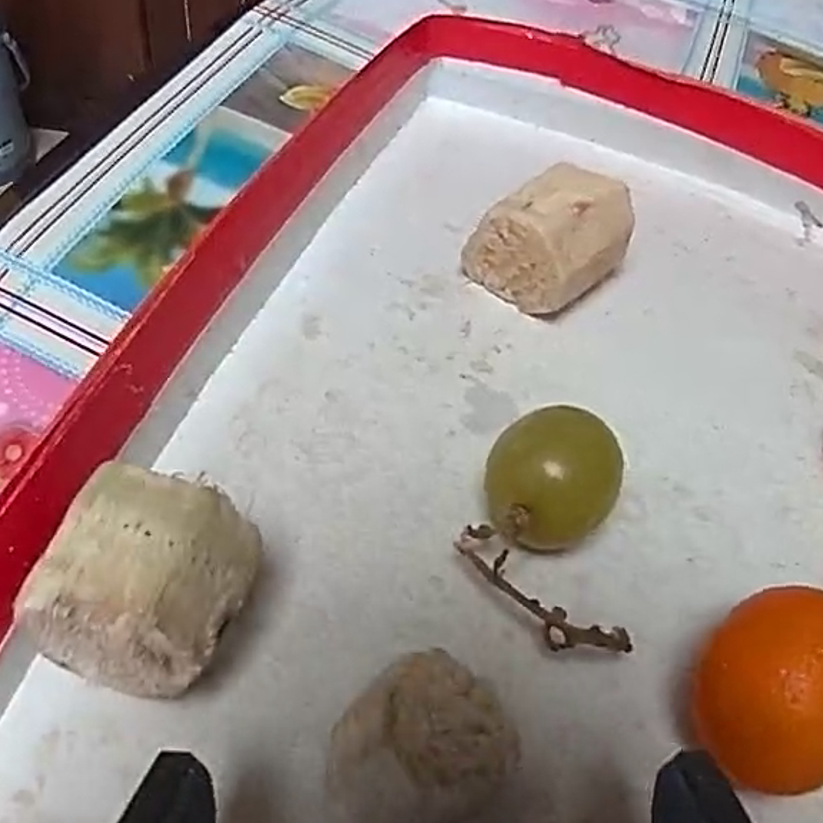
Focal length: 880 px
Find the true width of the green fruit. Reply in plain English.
2.6 centimeters, roughly.
